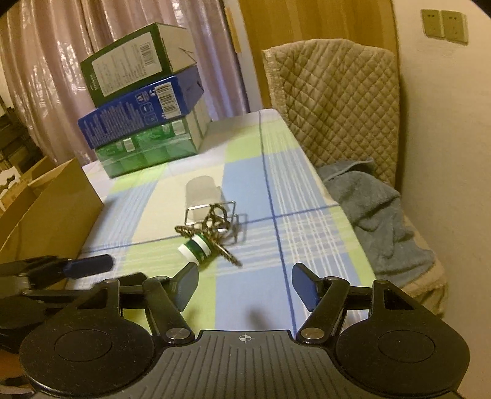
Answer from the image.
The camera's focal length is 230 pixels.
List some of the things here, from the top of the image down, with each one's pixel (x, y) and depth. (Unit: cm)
dark green box: [151, 53]; 34.5 cm
blue box: [171, 98]; 40.9 cm
beige quilted chair: [339, 98]; 56.1 cm
green tissue pack: [183, 137]; 46.9 cm
gray towel: [373, 209]; 55.3 cm

